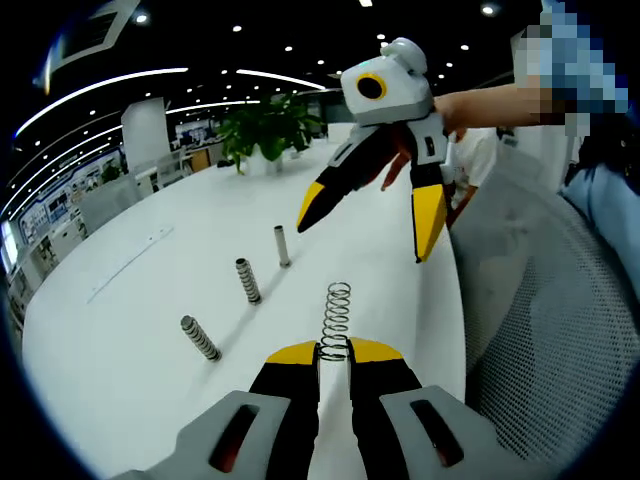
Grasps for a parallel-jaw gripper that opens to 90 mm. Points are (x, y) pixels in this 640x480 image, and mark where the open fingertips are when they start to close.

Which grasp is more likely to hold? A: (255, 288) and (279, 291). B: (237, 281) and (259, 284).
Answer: B

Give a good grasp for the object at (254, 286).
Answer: [[234, 287], [264, 276]]

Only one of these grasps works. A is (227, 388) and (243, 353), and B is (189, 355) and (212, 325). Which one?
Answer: B

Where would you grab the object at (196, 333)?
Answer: [[190, 358], [213, 323]]

